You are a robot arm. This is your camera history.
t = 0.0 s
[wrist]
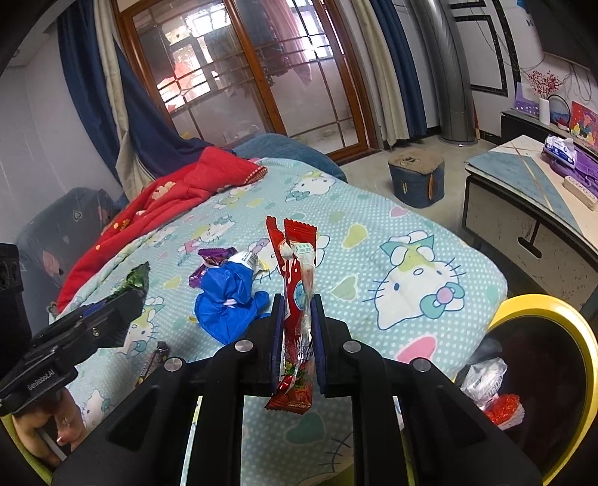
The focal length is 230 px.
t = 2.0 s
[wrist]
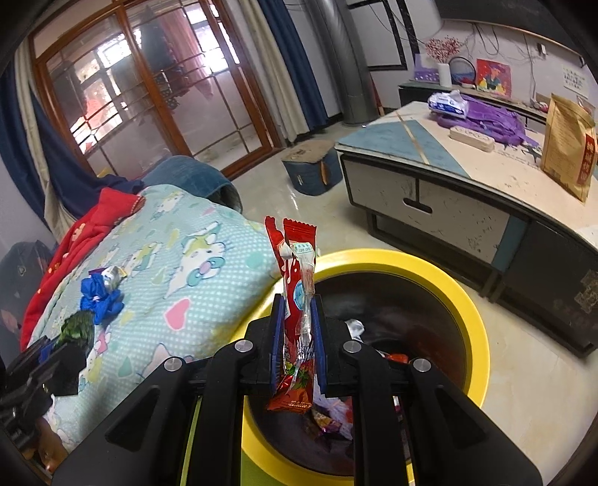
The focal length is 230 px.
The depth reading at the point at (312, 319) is 10.3 centimetres.
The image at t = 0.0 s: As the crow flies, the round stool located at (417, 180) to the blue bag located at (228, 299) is 114.9 centimetres.
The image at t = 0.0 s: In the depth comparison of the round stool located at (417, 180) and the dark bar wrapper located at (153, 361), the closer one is the dark bar wrapper.
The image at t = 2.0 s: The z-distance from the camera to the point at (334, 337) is 8.5 centimetres.
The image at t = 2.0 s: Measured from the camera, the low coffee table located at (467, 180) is 42.4 centimetres away.
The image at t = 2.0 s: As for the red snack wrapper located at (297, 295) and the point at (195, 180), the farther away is the point at (195, 180).
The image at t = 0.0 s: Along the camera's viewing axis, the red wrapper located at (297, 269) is 11.9 centimetres out.
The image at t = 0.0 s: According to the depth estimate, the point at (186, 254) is 37.9 centimetres from the camera.
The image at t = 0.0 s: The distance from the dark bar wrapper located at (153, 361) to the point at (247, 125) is 181.7 centimetres.
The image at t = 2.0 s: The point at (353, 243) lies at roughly 98.0 centimetres from the camera.
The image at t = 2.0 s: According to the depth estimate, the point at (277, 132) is 200.9 centimetres from the camera.
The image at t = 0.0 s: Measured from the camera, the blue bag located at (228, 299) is 20.1 centimetres away.
